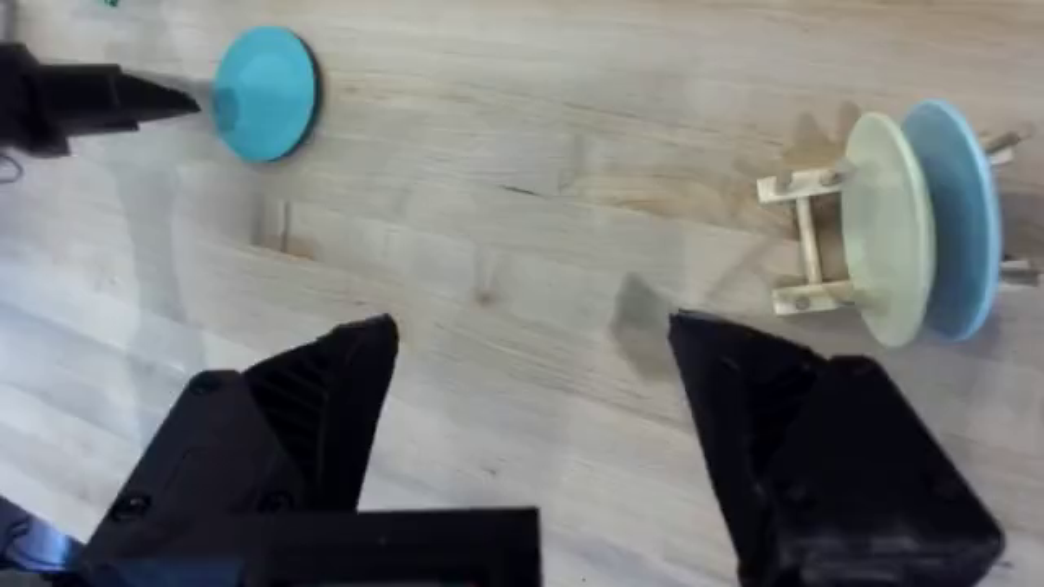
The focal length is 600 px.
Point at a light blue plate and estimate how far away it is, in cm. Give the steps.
Pixel: (963, 212)
Edges: (944, 102), (971, 335)
Size in the image = √((971 - 944)² + (335 - 102)²) = 235 px
Real size ≈ 10.2 cm
Distance = focal length · real size / size in the image = 600 · 10.2 / 235 = 26.0 cm
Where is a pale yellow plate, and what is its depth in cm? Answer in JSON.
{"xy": [883, 229], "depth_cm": 29.0}
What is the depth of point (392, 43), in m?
0.47
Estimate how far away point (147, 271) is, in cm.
58.5
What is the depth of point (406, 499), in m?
0.48
